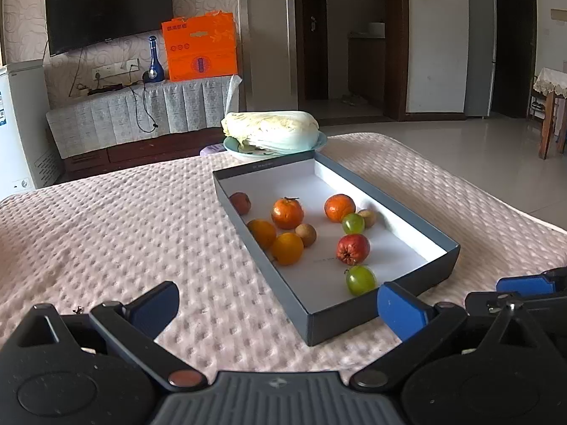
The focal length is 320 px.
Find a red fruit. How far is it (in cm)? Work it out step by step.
Location: (353, 248)
Endpoints: (336, 249), (370, 249)
Apparent span = 370 - 336 = 34 px
Real span ≈ 3.5 cm
Depth = focal length × real span / apparent span = 320 × 3.5 / 34 = 32.9 cm
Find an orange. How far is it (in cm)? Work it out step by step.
Location: (287, 248)
Endpoints: (277, 238), (298, 259)
Apparent span = √((298 - 277)² + (259 - 238)²) = 30 px
Real span ≈ 3.1 cm
Depth = focal length × real span / apparent span = 320 × 3.1 / 30 = 33.1 cm
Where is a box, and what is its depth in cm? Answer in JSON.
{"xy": [201, 43], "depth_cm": 155.8}
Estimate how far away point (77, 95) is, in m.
1.807
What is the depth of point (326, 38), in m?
3.228
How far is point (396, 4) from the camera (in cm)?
215.0
